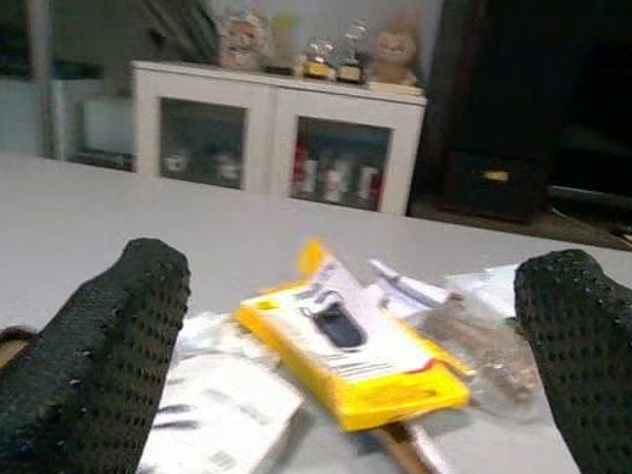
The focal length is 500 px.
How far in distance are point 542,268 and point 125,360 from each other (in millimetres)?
74

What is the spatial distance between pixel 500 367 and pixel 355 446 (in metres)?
0.133

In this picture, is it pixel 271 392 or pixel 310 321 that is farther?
pixel 310 321

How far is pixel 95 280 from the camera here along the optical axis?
0.258ft

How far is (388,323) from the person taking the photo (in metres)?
0.381

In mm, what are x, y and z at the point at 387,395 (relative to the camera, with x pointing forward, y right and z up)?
(320, 46, -103)

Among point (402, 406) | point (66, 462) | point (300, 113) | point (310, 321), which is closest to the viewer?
point (66, 462)

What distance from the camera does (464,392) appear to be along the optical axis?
0.330 metres

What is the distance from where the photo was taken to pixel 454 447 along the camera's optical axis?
0.339 metres

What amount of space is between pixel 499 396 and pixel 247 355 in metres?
0.192

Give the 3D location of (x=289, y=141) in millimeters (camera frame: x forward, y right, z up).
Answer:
(1210, -66, 234)

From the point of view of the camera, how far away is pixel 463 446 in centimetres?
34.1

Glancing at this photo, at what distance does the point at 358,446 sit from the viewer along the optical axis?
1.070 ft

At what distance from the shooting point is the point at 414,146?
1160 millimetres

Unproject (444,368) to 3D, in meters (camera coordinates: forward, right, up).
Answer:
(0.350, 0.091, -0.093)

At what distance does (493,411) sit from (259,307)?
0.205 meters

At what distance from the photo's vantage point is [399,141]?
3.813ft

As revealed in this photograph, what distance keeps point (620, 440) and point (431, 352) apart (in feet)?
0.974

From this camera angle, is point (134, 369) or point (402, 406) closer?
point (134, 369)

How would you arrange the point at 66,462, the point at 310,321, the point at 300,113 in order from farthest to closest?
the point at 300,113 > the point at 310,321 > the point at 66,462

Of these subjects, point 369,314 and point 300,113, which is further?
point 300,113

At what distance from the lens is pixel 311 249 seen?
0.459 meters

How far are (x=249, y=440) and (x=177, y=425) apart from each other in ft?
0.140
